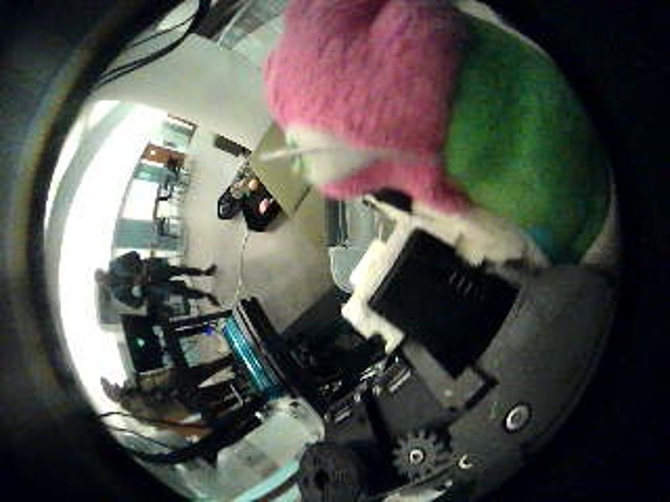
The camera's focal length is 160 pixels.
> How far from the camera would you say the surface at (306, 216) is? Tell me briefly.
Somewhere near 0.60 metres.
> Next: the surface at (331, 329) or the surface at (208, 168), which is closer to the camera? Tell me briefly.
Closer: the surface at (331, 329)
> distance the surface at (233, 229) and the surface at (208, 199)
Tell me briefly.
Looks like 1.37 metres.
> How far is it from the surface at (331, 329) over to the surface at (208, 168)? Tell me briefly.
Straight line: 3.99 metres.
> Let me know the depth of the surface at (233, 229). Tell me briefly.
1.76 metres.
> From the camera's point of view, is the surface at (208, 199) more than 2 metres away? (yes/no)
Yes
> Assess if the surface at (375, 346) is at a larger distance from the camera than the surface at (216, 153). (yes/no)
No
